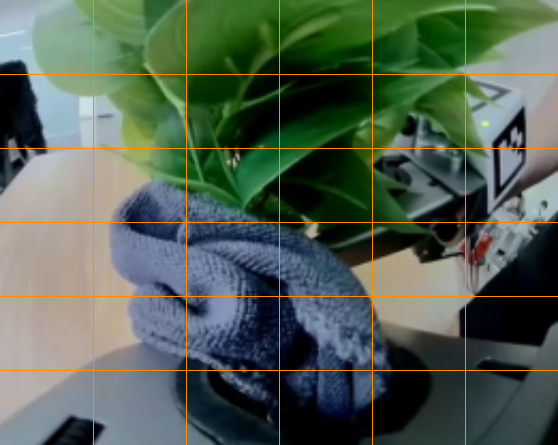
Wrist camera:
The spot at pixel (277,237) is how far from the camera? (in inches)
3.1 inches
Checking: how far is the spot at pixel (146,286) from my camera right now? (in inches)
2.9 inches
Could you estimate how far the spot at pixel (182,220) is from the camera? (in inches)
3.0 inches
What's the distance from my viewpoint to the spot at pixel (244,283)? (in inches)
2.6 inches
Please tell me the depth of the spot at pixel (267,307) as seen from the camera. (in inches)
2.7 inches
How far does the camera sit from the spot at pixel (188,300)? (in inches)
2.8 inches
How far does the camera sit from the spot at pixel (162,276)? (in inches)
2.7 inches
